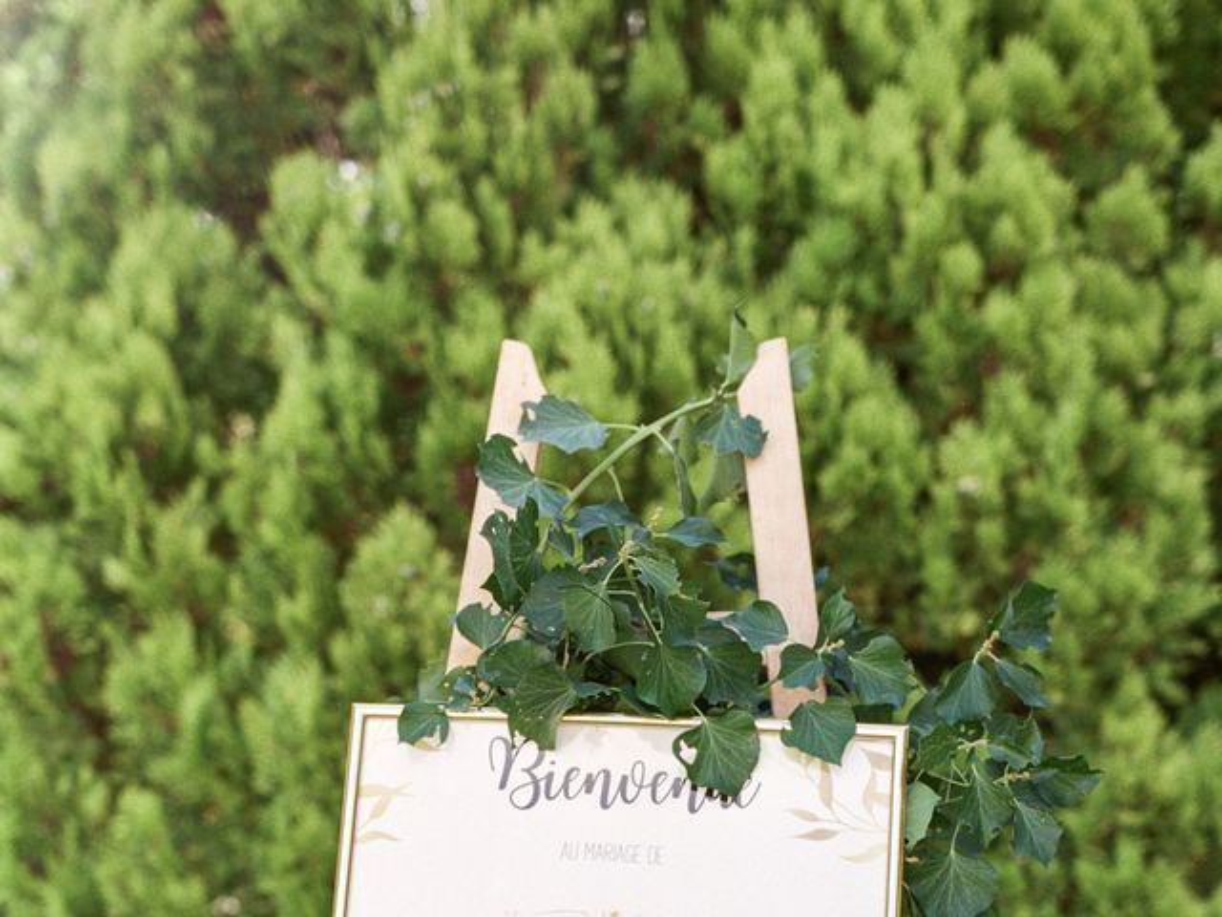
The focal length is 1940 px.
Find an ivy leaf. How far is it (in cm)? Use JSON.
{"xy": [512, 554], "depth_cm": 122.9}
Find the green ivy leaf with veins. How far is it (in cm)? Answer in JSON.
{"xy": [516, 478], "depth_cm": 125.3}
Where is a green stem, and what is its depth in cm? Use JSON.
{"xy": [636, 442], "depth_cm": 135.4}
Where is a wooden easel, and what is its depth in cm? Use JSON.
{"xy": [760, 495], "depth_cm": 131.2}
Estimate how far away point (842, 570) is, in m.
1.705
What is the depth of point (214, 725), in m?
1.753
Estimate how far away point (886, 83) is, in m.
1.739
